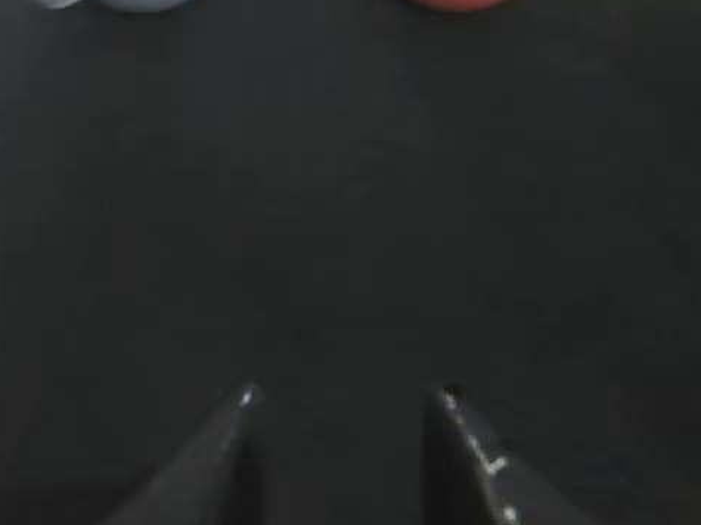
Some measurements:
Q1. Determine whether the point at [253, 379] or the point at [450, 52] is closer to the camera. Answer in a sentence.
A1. The point at [253, 379] is closer.

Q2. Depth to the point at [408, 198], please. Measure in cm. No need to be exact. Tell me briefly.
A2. Looks like 37 cm.

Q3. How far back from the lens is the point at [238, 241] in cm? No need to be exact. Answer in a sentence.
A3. I'd estimate 35 cm.

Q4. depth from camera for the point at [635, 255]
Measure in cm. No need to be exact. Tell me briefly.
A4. About 35 cm from the camera.

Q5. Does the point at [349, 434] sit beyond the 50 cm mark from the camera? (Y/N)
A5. N

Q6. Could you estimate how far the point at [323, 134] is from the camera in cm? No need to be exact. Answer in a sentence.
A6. I'd estimate 39 cm.

